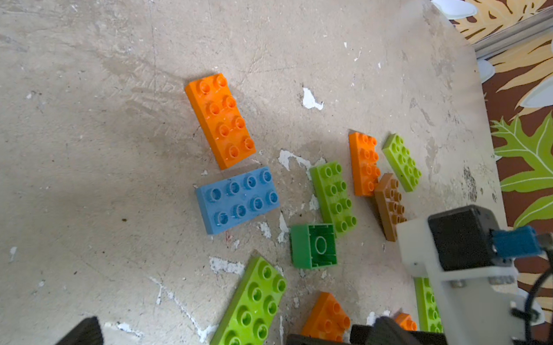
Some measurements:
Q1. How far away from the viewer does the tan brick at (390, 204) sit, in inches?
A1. 12.6 inches

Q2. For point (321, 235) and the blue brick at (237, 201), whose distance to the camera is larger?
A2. Point (321, 235)

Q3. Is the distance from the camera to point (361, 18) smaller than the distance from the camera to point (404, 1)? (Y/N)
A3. Y

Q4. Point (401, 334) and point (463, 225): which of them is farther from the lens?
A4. Point (463, 225)

